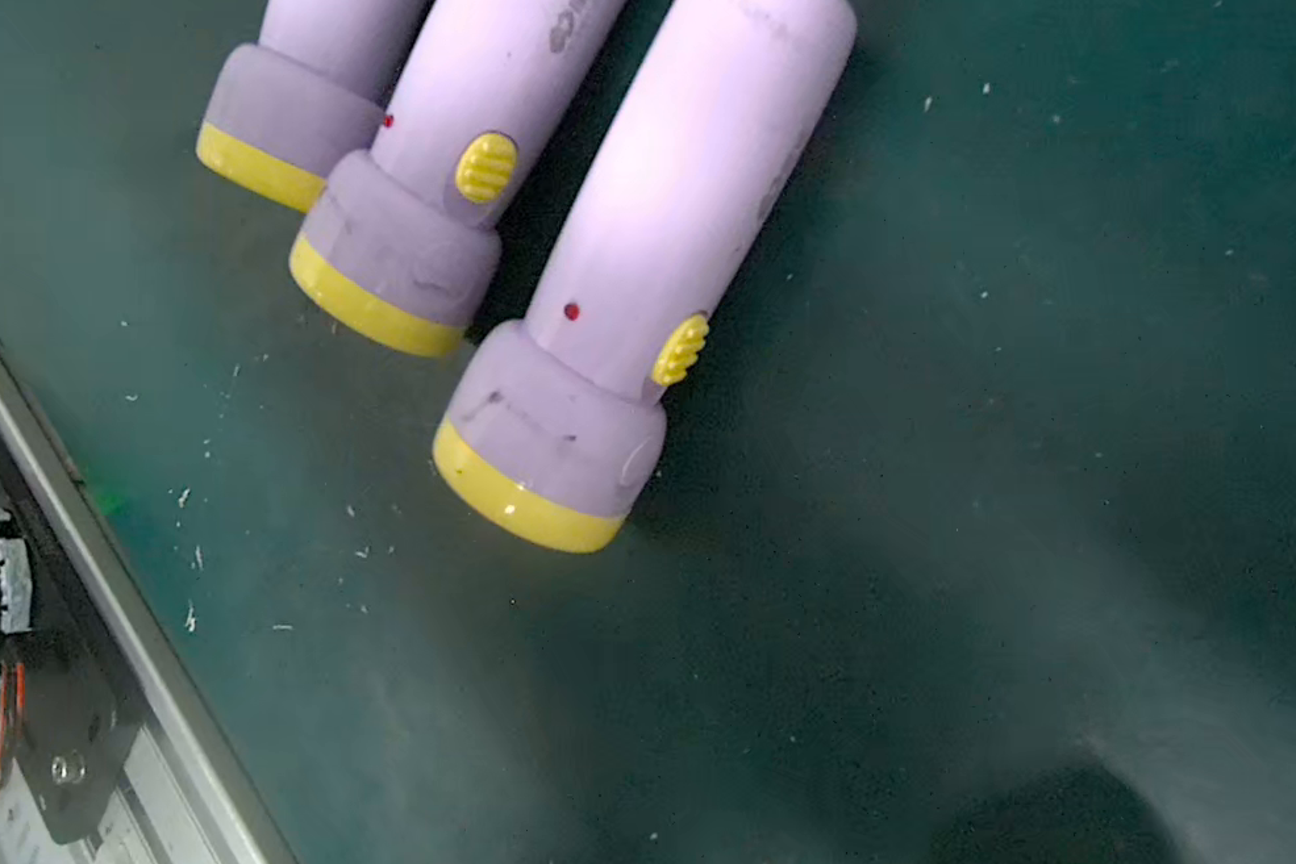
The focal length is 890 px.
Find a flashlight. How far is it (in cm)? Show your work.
Pixel: (392, 251)
Edge pixels: (415, 43), (559, 118)
Span in pixels = √((559 - 415)² + (118 - 43)²) = 162 px
True span ≈ 3.7 cm
Distance from the camera = focal length · true span / span in pixels = 890 · 3.7 / 162 = 20.3 cm
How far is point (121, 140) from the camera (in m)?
0.351
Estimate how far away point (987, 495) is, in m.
0.176
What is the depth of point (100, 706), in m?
0.324
